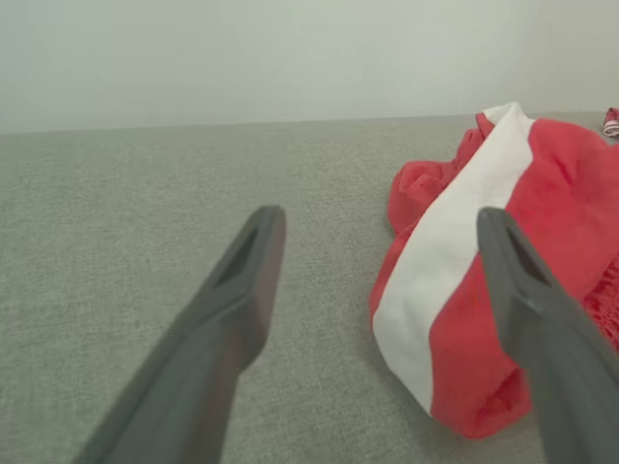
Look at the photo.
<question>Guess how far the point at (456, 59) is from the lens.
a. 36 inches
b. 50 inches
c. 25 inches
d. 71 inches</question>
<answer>c.</answer>
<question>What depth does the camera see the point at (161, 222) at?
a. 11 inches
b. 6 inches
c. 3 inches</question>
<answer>a.</answer>
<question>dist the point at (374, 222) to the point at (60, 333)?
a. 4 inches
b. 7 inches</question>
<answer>b.</answer>
